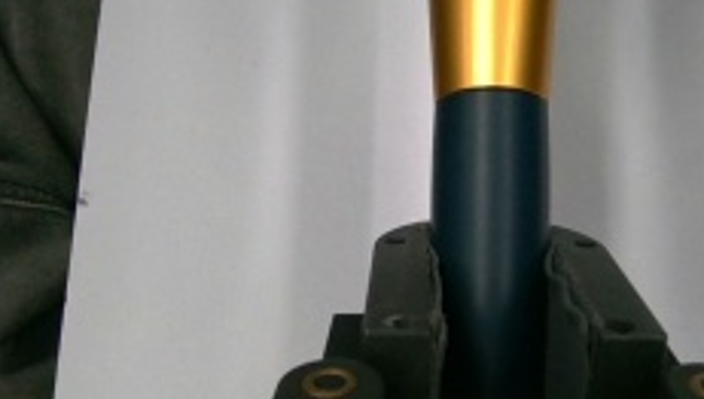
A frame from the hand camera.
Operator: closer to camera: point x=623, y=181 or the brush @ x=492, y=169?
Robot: The brush @ x=492, y=169.
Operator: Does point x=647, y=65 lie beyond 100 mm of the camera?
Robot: Yes.
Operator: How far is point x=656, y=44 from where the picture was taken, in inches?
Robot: 7.2 in.
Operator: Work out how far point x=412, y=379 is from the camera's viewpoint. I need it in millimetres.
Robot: 72 mm.
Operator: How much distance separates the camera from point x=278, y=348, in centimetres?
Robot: 16.5 cm.
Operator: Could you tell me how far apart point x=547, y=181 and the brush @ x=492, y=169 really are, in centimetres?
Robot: 0.9 cm.
